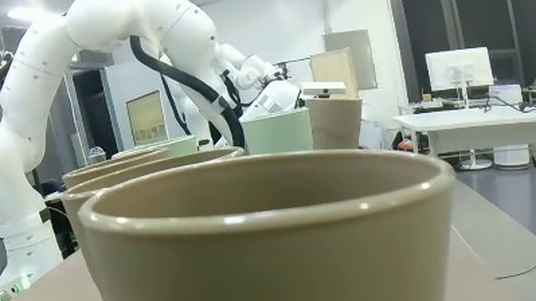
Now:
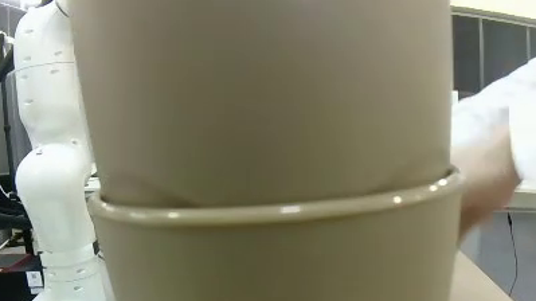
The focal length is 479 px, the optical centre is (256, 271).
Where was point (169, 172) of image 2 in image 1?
moved
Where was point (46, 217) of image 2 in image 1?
out of view
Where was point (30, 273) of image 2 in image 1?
hidden
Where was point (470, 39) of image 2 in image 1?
out of view
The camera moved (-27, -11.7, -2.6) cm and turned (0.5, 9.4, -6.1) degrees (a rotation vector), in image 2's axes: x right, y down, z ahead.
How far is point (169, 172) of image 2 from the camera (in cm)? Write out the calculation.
Same point in image 1: it moved, so can't triangulate
Depth ≈ 6.4 cm
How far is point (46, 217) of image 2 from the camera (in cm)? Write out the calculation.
Same point in image 1: out of view, so can't triangulate
Depth ≈ 77.0 cm
